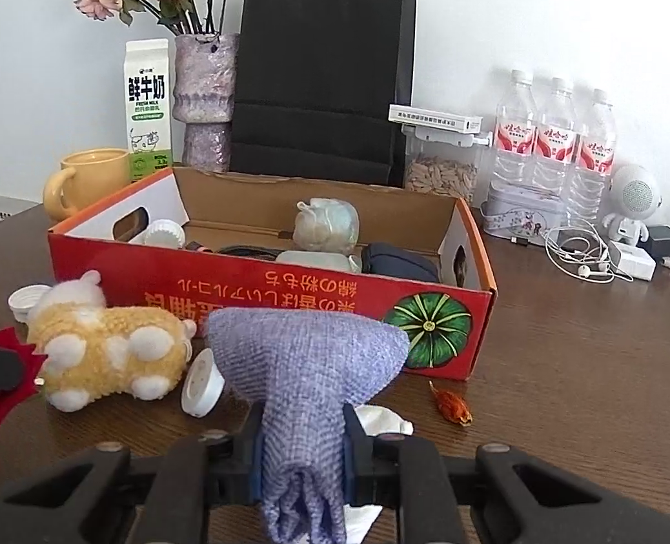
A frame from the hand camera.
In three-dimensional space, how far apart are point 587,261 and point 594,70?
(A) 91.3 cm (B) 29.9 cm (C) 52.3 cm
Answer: B
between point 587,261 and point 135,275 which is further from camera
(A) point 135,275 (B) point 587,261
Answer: B
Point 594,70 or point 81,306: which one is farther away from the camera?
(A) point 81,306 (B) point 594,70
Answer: B
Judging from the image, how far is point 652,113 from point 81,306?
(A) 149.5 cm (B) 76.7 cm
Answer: B
